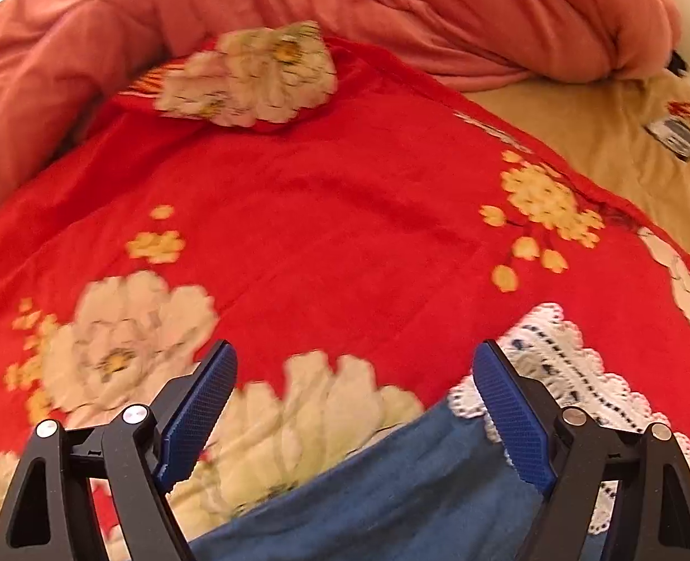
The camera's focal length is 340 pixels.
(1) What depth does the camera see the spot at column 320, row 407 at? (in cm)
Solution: 16.2 cm
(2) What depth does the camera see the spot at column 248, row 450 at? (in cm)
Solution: 15.3 cm
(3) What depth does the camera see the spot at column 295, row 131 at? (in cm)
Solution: 27.1 cm
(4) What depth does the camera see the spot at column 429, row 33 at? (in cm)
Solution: 28.9 cm
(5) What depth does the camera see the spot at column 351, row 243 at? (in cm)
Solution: 21.1 cm
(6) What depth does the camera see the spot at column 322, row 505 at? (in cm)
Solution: 12.5 cm
